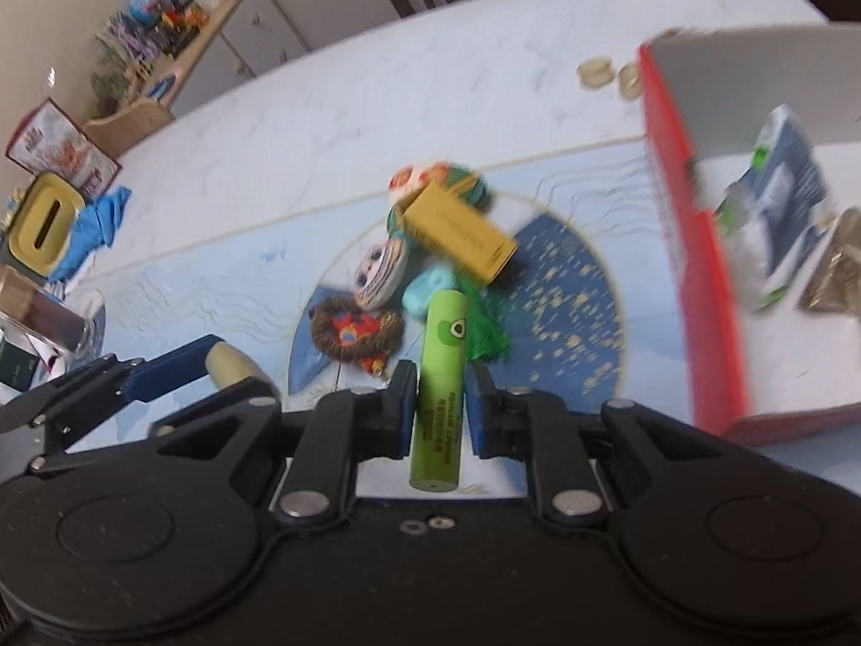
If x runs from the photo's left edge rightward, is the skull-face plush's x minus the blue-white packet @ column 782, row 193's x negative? yes
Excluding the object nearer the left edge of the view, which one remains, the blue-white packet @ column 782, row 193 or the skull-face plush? the blue-white packet
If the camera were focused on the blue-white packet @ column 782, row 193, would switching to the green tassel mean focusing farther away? yes
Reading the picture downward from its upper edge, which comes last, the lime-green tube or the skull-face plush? the lime-green tube
